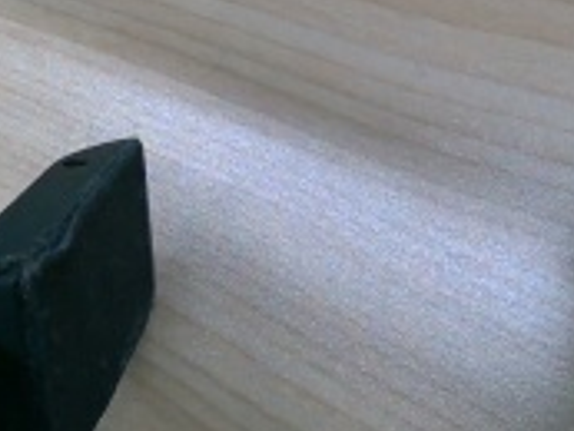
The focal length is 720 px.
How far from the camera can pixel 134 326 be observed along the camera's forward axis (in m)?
0.093

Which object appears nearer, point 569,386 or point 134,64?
point 569,386

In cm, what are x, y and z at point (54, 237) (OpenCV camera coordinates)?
(-2.1, 0.2, 6.9)

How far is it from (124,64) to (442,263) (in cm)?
6.3

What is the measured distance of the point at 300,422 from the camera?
0.098 metres

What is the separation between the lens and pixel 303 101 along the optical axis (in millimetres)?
119

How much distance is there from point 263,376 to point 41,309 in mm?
43

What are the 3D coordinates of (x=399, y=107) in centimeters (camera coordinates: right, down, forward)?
(1.9, -1.8, 11.7)

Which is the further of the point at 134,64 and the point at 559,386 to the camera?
the point at 134,64

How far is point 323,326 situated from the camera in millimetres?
104

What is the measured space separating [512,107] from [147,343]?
0.223ft

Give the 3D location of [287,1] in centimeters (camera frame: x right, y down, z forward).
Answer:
(0.0, -3.9, 12.8)

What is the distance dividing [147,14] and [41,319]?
7.7 centimetres

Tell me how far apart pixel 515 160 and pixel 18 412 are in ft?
0.261

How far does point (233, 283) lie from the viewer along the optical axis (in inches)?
4.21

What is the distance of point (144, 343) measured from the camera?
0.344 feet

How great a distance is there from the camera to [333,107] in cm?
11.8

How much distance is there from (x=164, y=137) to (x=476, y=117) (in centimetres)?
5.1

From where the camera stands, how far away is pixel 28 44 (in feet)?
0.416

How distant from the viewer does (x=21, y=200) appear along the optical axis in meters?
0.076
